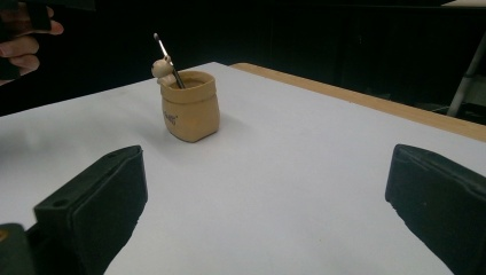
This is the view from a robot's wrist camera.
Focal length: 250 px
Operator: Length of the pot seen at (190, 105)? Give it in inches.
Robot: 4.1
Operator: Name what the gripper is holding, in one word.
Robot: Nothing
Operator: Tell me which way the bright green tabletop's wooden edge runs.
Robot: The tabletop is white, not bright green, and its wooden edge runs diagonally along the far right side.
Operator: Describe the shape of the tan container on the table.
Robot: Like a small rounded sack, open at the top
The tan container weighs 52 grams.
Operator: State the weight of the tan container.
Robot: 52 grams
